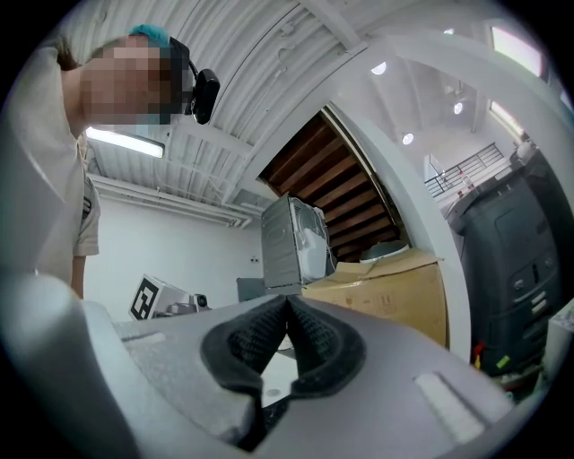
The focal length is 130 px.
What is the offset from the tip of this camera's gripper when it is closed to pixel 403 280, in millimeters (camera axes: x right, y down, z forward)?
(330, 91, 191)

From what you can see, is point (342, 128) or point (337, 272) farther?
point (342, 128)

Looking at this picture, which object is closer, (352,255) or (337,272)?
(337,272)

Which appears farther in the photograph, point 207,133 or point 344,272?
point 207,133

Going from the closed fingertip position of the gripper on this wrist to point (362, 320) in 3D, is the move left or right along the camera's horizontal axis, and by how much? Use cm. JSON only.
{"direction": "right", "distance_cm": 5.1}

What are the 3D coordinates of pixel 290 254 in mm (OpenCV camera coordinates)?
(17, 206, 1090)

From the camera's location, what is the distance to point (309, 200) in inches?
83.26

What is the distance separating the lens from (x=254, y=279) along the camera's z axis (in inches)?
95.66

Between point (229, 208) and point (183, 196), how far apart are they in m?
0.965

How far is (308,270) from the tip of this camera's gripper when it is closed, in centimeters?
93.8

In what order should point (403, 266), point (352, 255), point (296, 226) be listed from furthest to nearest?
point (352, 255) > point (296, 226) > point (403, 266)

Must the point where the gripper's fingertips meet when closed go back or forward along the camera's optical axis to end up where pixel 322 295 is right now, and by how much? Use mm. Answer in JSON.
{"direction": "forward", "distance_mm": 388}

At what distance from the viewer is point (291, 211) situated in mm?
1201

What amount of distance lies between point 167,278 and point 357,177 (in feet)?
10.775

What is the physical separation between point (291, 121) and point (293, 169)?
0.715 meters

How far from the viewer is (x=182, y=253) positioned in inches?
79.49

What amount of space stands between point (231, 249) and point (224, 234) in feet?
1.167

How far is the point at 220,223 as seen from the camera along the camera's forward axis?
2689 millimetres

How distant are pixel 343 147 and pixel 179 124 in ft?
6.314

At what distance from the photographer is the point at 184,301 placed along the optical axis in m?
0.144

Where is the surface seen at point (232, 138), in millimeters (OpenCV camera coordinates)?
(-701, -1150, 1457)

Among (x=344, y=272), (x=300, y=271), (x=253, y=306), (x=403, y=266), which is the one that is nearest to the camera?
(x=253, y=306)

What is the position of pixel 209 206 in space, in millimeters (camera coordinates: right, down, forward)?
(-1430, -408, 2242)

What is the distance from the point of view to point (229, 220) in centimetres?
272.0

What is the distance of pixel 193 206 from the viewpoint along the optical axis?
7.014 ft

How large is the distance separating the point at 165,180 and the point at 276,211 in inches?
84.62

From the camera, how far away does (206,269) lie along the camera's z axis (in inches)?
85.88
